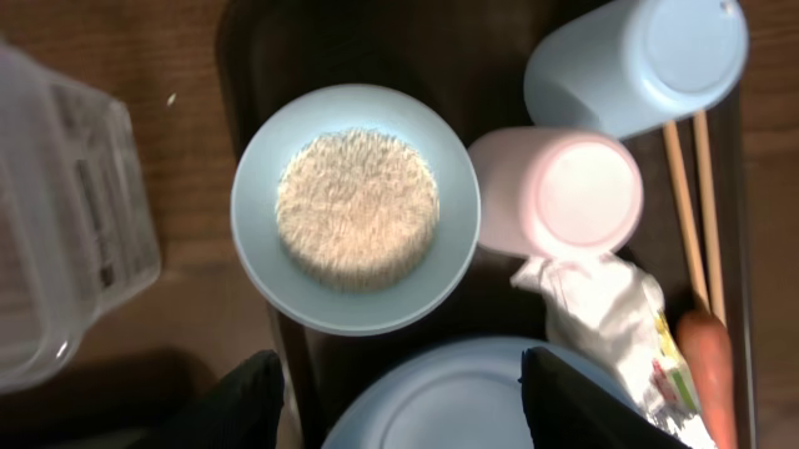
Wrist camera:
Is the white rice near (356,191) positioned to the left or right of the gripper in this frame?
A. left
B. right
A

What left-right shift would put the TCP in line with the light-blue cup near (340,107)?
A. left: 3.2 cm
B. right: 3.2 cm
A

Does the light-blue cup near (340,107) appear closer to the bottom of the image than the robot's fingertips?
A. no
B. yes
A

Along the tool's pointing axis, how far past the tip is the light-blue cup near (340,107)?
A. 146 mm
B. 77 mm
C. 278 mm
A

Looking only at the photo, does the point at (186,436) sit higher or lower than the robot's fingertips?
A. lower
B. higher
A

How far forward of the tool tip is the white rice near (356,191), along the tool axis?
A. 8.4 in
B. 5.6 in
B

